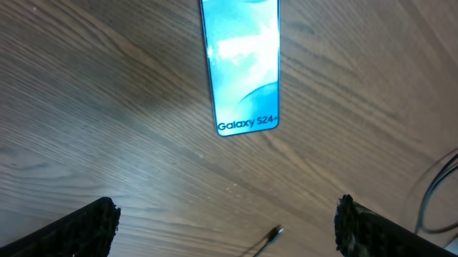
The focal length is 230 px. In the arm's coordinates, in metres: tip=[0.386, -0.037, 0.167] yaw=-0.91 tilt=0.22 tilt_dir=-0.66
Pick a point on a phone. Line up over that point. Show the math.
Phone: pixel (240, 21)
Where the gripper would land: (195, 98)
Error right in the picture ~ 0.046 m
Error up in the picture ~ 0.077 m
Picture right, in the arm's axes = (cos(yaw), sin(yaw)) = (cos(-0.91), sin(-0.91)) = (0.614, -0.790)
Picture up, in the arm's axes = (-sin(yaw), cos(yaw)) = (0.790, 0.614)
Move = error right * picture right + error up * picture up = 0.046 * (0.614, -0.790) + 0.077 * (0.790, 0.614) = (0.089, 0.011) m
Target = tip + move = (0.386, -0.037) + (0.089, 0.011) = (0.475, -0.026) m
Distance to move = sqrt(0.089**2 + 0.011**2) = 0.090 m
Lined up already (within 0.02 m)? 0.090 >= 0.02, so no
